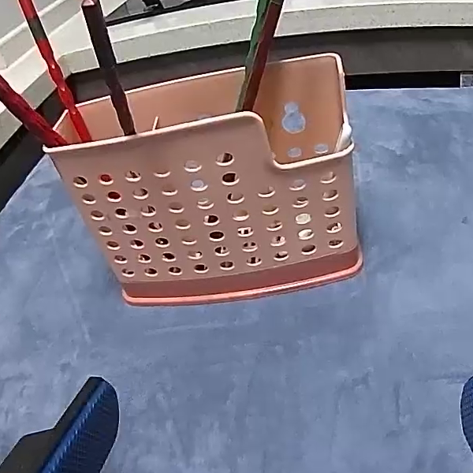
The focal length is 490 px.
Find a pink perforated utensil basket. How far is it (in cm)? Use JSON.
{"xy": [206, 206], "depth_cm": 29.9}
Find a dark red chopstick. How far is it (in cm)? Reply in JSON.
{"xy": [106, 60], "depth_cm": 20.2}
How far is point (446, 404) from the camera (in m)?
0.273
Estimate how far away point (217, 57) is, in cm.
71.9
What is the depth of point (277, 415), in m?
0.287
